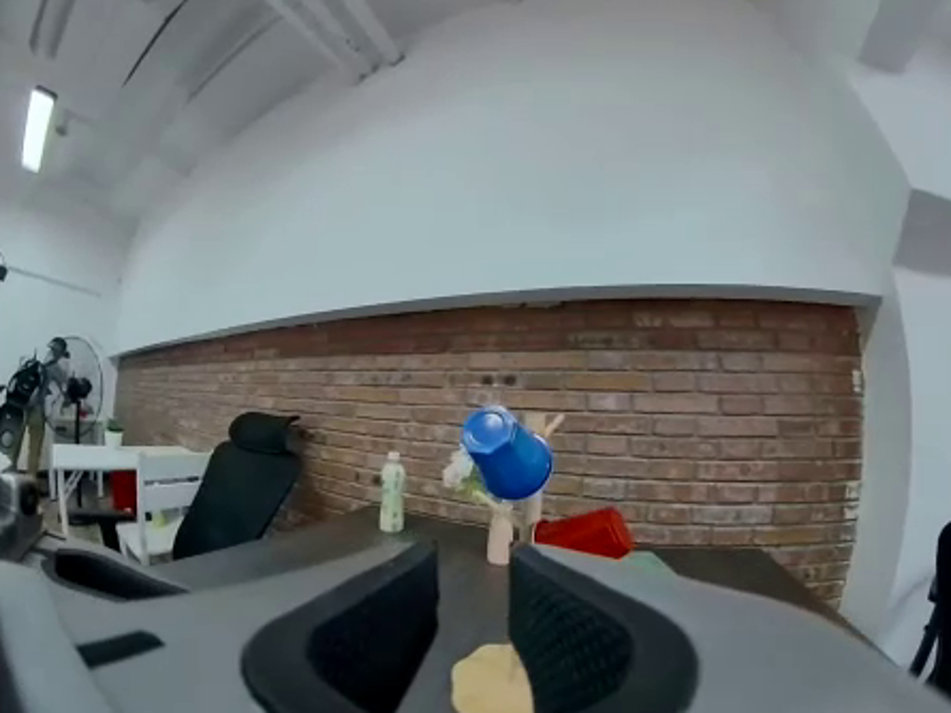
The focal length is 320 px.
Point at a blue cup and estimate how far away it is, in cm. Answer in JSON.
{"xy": [513, 457], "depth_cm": 26.3}
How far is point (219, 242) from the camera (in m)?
1.57
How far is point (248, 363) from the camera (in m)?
1.47
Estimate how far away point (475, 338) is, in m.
1.01
